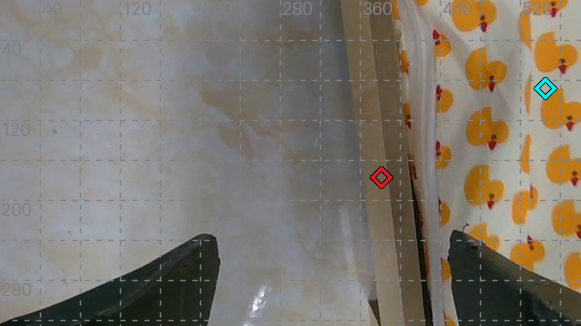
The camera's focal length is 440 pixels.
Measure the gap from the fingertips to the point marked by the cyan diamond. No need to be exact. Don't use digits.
ten centimetres
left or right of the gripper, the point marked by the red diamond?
right
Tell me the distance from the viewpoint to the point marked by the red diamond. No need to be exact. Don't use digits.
eighteen centimetres
